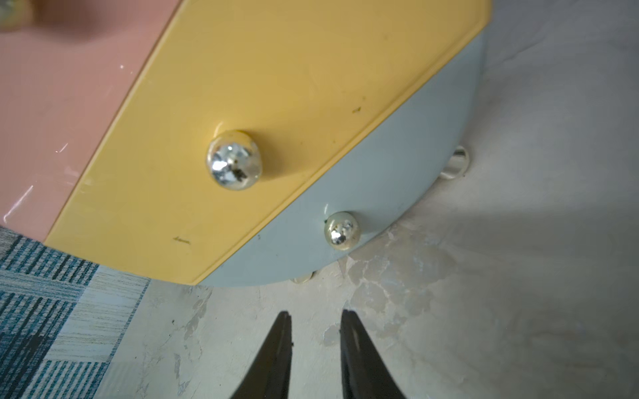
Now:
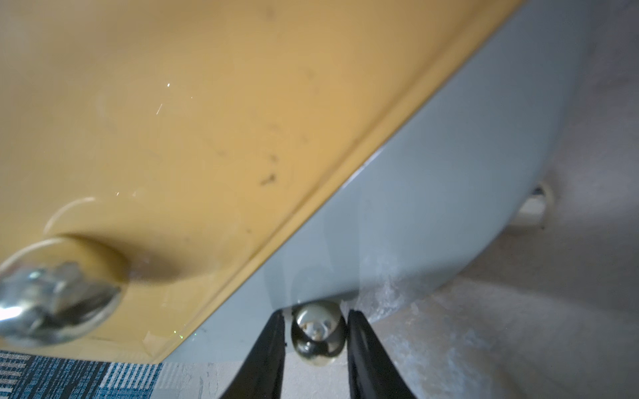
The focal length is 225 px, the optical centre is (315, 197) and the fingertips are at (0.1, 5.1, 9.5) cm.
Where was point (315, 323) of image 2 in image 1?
[342, 224]
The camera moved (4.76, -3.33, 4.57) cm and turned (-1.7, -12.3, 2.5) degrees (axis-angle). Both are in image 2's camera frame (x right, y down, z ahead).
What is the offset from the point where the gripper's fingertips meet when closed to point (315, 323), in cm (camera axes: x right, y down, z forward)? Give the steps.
Match in image 1: (342, 224)
Lens distortion: small
Corrected for the turn = (342, 224) rotated by (1.7, 12.3, -2.5) degrees = (394, 216)
Parallax in y = 216 − 323 = -107 px
Pixels from centre = 216 − 197 = 19 px
Depth = (focal length × move down − pixels from centre × move ahead) / parallax = (225 × (-3.33) − 19 × 4.57) / (-107) = (-749.25 − 86.83) / (-107) = -836.08 / (-107) = 7.8 cm
Right of the camera ≈ 0.0 cm
Down from the camera ≈ 4.1 cm
Offset = (right, down, depth) − fingertips = (0.0, 4.1, 7.8) − (0.1, 5.1, 9.5) = (-0.1, -1.0, -1.7) cm
Between the fingers? maybe
